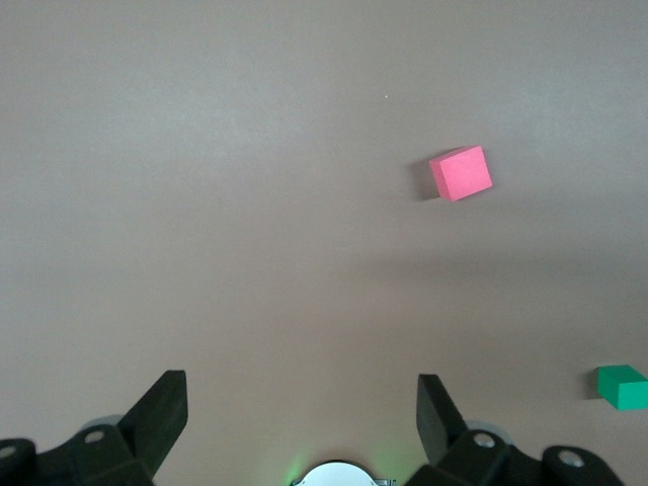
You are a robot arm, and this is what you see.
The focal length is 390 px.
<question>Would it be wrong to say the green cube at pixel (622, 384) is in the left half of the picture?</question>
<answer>Yes</answer>
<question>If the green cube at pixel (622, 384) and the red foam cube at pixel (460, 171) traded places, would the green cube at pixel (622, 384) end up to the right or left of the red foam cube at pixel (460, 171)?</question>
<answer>Left</answer>
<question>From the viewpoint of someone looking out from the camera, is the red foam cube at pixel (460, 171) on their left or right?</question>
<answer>Right</answer>
